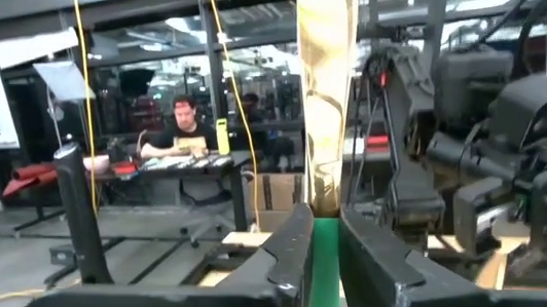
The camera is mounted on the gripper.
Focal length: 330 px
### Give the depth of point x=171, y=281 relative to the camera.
approx. 2.24 metres

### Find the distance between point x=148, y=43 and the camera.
approx. 3.61 metres

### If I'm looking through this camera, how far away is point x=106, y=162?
approx. 2.17 metres

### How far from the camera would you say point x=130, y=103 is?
approx. 3.72 metres

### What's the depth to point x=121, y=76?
approx. 3.69 metres

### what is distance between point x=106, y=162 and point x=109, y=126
approx. 1.82 metres

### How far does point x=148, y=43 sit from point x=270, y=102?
approx. 1.44 metres

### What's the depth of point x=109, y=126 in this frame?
approx. 3.78 metres

